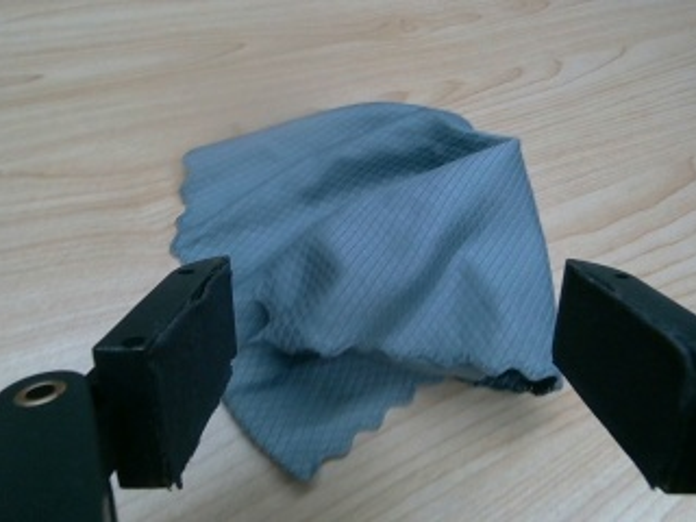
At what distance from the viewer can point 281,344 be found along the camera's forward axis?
0.14 metres

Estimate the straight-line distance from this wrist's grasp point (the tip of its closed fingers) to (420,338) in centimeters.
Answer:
4.3

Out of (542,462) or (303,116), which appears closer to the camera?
(542,462)

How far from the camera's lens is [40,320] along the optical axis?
0.15 meters

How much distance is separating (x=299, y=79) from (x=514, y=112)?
0.389ft

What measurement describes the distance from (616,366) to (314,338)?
0.252 feet

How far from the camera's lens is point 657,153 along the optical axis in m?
0.26

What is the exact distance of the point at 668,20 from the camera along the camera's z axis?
355 millimetres

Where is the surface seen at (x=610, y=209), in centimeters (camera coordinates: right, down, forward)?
(12.7, -2.5, 22.7)

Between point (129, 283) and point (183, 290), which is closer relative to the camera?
point (183, 290)

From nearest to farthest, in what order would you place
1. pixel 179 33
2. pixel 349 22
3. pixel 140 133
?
1. pixel 140 133
2. pixel 179 33
3. pixel 349 22

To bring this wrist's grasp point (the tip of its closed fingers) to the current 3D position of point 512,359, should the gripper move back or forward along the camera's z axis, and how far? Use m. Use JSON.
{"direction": "forward", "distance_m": 0.030}

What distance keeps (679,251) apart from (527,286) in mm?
112

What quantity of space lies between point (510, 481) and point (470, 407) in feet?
0.08

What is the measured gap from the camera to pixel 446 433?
15.5 cm

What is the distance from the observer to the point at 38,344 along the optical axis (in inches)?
5.90

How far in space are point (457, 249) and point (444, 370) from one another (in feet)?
0.14

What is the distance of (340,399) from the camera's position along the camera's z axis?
0.508 feet

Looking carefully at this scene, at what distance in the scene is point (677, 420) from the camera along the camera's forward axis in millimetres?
68

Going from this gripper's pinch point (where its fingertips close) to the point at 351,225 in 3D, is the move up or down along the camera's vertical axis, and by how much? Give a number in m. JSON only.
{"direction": "up", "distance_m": 0.019}

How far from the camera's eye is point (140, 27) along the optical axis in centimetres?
24.9

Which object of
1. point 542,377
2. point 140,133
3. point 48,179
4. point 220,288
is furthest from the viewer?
point 140,133

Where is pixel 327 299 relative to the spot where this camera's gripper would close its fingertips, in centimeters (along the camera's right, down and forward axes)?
(-1.6, 0.4, 2.7)

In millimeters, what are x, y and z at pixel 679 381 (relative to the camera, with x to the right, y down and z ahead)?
(48, 17, 68)

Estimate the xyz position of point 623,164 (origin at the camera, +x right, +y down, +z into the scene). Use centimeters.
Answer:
(14.6, -5.1, 24.9)

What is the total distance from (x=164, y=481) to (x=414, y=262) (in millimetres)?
100

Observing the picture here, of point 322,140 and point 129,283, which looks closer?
point 129,283
